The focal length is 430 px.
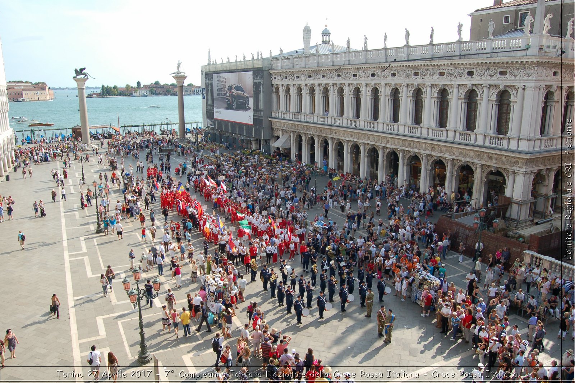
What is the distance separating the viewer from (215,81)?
6150 cm

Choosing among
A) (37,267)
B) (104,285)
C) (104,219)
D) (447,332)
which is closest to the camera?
(447,332)

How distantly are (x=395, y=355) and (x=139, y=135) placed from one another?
2691 inches

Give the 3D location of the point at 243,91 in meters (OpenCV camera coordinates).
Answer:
(-5.56, -12.65, 55.16)

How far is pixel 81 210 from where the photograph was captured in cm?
3350

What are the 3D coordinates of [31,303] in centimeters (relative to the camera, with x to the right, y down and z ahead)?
(-1119, 490, 1895)

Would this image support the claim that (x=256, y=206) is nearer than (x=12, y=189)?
Yes

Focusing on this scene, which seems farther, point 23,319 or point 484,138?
point 484,138

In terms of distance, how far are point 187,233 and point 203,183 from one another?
11394mm

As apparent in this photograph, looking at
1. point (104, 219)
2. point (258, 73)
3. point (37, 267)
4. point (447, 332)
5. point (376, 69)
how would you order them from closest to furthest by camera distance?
point (447, 332) → point (37, 267) → point (104, 219) → point (376, 69) → point (258, 73)

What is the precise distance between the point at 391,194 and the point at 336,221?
19.2ft

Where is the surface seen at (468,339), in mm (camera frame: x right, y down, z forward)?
(6540, 5335, 15625)

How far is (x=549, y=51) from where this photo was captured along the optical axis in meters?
24.9

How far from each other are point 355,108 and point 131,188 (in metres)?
21.1

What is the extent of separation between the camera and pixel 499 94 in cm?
2744

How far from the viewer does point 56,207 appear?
34344 millimetres

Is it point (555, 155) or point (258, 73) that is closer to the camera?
point (555, 155)

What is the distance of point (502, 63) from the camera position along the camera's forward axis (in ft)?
86.1

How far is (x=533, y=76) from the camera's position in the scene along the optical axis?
2498 cm

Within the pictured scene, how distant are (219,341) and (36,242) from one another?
59.1 ft

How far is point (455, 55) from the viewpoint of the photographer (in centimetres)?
2928

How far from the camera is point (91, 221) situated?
30750 millimetres

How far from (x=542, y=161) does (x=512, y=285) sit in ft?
35.1
